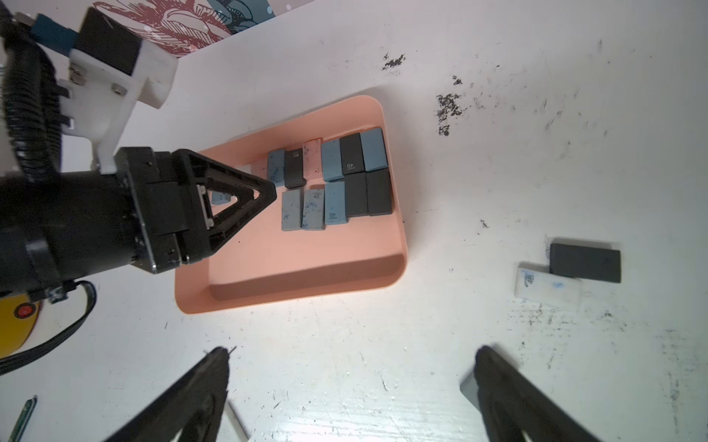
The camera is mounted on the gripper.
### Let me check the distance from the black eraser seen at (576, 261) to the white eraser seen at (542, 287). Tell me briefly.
Roughly 34mm in a straight line.

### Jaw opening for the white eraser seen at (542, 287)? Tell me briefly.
Probably around 24mm.

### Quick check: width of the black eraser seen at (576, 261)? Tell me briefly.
About 25mm across.

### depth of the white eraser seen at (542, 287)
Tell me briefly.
Around 210mm.

